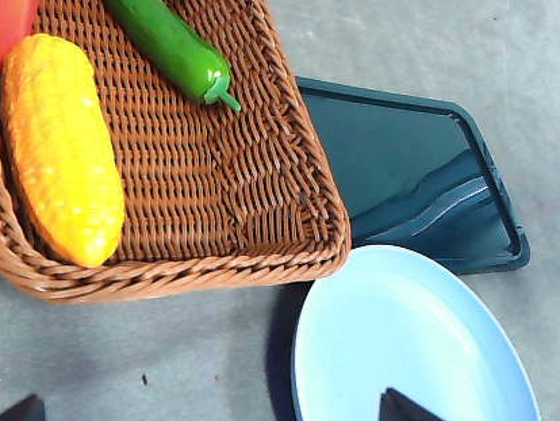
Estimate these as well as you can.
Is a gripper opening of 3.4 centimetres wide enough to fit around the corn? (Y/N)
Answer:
N
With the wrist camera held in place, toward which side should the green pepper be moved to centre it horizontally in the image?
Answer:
right
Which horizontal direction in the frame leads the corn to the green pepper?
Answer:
right
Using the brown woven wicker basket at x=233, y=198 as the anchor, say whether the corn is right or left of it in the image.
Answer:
left
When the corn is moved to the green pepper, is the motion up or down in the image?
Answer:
up
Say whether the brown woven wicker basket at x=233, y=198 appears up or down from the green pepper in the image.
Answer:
down
